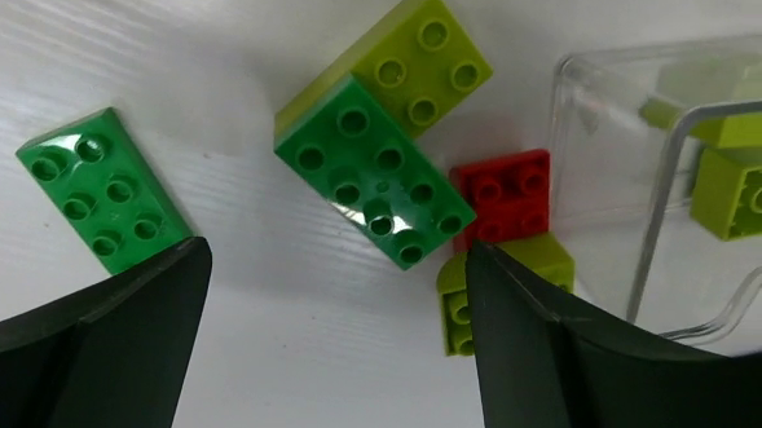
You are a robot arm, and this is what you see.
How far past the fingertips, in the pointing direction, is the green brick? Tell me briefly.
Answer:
19mm ahead.
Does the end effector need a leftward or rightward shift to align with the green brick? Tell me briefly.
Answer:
Right, no doubt.
